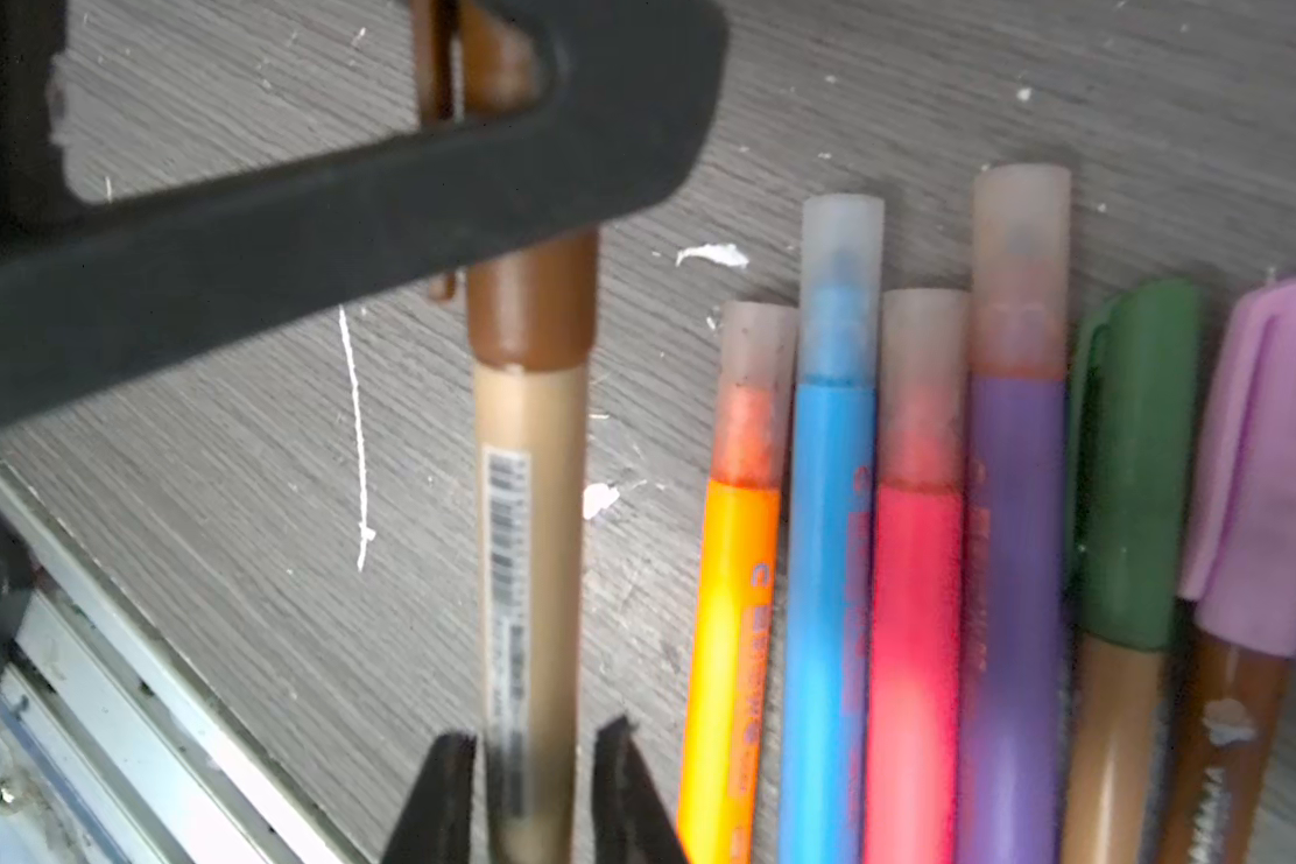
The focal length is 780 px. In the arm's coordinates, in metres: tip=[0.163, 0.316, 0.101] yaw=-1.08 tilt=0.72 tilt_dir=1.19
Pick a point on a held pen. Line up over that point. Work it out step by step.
Held pen: at (533, 562)
Spot straight below the gripper: (533, 769)
Offset right in the picture ~ 0.007 m
Offset up in the picture ~ 0.027 m
Picture right, in the arm's axes = (cos(yaw), sin(yaw)) = (cos(-1.08), sin(-1.08)) = (0.471, -0.882)
Picture up, in the arm's axes = (-sin(yaw), cos(yaw)) = (0.882, 0.471)
Move = offset right * picture right + offset up * picture up = 0.007 * (0.471, -0.882) + 0.027 * (0.882, 0.471) = (0.027, 0.007) m
Goal = tip + move = (0.163, 0.316) + (0.027, 0.007) = (0.190, 0.323) m
Length of the move = sqrt(0.027**2 + 0.007**2) = 0.028 m
Lined up already (within 0.02 m)? 0.028 >= 0.02, so no
